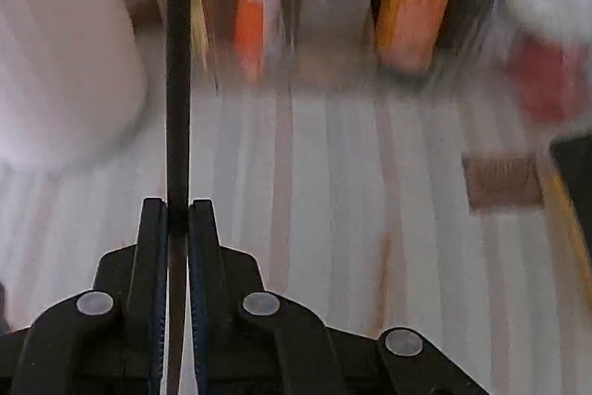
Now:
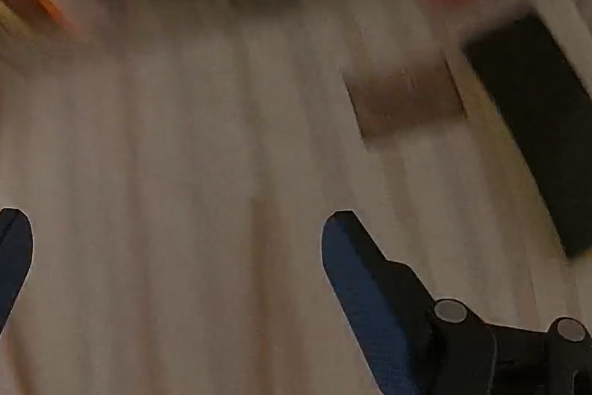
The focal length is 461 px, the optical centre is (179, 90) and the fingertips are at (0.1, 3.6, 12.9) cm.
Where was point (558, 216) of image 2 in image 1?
out of view
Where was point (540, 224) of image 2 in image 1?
[584, 294]
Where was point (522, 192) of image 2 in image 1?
[575, 268]
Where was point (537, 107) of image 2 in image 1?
out of view
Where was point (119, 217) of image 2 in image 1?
[269, 228]
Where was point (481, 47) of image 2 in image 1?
[564, 151]
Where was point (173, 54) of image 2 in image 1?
[328, 105]
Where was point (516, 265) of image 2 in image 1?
[565, 323]
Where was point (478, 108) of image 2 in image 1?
[553, 200]
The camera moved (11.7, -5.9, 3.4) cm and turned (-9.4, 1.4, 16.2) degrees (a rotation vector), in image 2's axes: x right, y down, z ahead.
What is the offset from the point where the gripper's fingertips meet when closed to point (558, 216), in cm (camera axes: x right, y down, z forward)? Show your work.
Match in image 1: out of view, so can't triangulate
Estimated depth ≈ 20.6 cm
Right of the camera ≈ 23.6 cm
Down from the camera ≈ 7.8 cm
Offset = (right, down, depth) - fingertips = (23.6, 7.8, 20.6) - (0.1, 3.6, 12.9) = (23.5, 4.2, 7.7) cm
Between the fingers? no
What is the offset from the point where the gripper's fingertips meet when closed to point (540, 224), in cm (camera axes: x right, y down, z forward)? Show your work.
Match in image 1: (584, 294)
Lens distortion: significant, but it mostly cancels in the depth
With the camera's turn undone = (584, 294) rotated by (9.4, -1.4, -16.2) degrees = (578, 97)
Parallax in y = 97 - 224 = -127 px
Pixels from centre = 97 - 90 = 7 px
Depth = (focal length × move down - pixels from centre × move ahead) / parallax = (461 × (-5.9) - 7 × 3.4) / (-127) = (-2719.9 - 23.8) / (-127) = -2743.7 / (-127) = 21.6 cm
Right of the camera ≈ 22.9 cm
Down from the camera ≈ 8.5 cm
Offset = (right, down, depth) - fingertips = (22.9, 8.5, 21.6) - (0.1, 3.6, 12.9) = (22.8, 4.9, 8.7) cm
Between the fingers? no
